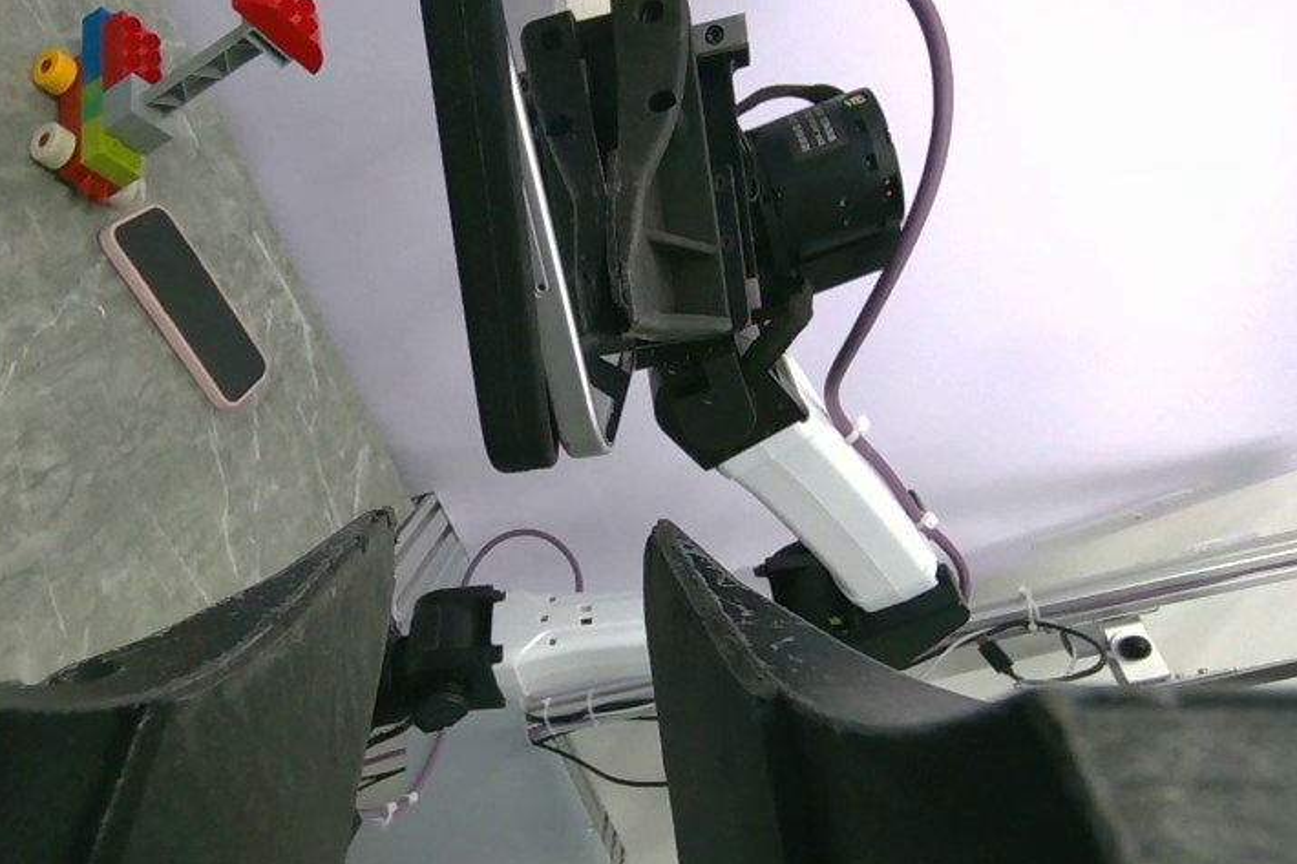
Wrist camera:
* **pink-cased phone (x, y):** (185, 305)
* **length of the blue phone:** Blue phone not found.
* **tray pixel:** Can't see any tray.
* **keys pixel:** Not in frame.
